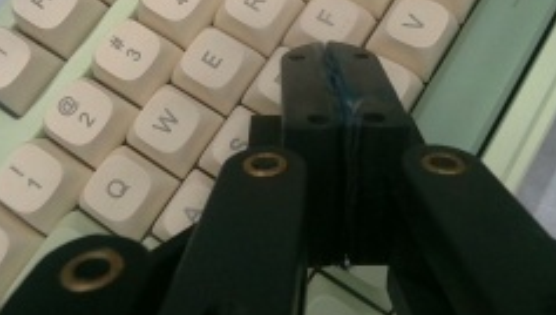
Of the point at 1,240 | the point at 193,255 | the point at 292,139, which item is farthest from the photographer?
the point at 1,240

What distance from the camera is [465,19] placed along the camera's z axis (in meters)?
0.124

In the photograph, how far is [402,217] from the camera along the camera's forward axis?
0.083 metres

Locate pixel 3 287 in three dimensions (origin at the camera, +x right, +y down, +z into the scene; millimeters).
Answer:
(-62, 29, 119)

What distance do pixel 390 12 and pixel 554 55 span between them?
1.64 inches

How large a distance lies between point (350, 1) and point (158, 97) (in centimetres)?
5.3

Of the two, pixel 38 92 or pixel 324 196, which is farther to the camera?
pixel 38 92

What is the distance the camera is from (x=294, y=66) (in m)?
0.102

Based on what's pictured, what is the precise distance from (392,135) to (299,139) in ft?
0.051

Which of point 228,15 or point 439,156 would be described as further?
point 228,15

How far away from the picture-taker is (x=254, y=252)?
0.063m

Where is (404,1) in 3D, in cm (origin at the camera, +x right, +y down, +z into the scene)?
(3.1, -3.8, 12.2)

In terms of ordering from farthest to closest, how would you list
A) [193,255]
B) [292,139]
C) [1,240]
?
[1,240]
[292,139]
[193,255]

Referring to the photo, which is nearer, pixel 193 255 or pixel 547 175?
pixel 193 255

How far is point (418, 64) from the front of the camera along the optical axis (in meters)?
0.119

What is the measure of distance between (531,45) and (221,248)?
0.310 ft

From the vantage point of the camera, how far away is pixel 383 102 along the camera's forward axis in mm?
89

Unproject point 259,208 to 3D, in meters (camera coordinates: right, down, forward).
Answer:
(-0.002, 0.007, 0.070)

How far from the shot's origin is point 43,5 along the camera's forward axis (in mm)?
129

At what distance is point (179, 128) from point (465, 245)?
0.077 m

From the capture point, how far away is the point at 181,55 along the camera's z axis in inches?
5.10

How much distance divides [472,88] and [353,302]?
0.055 m

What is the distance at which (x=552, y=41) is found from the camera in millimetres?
122
